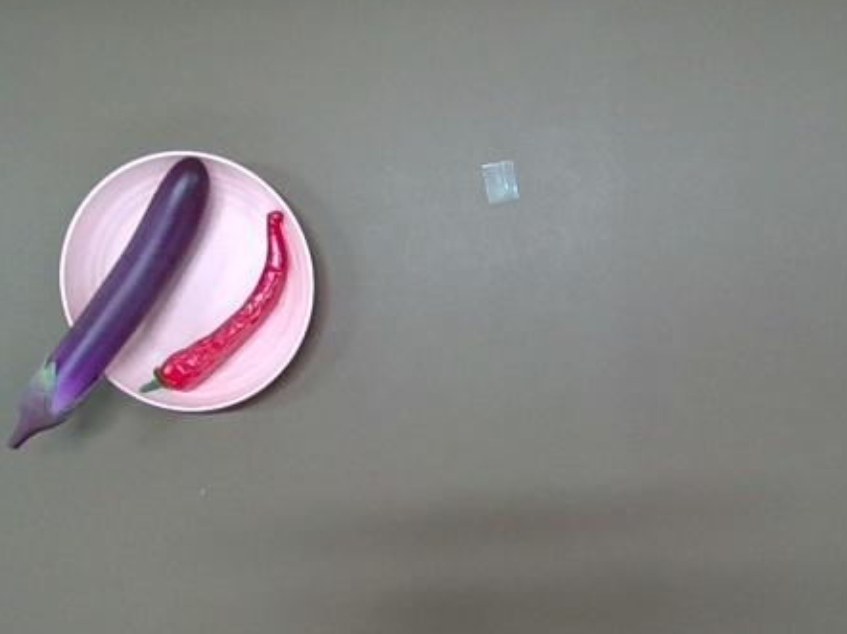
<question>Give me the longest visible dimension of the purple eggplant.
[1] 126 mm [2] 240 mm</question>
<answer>2</answer>
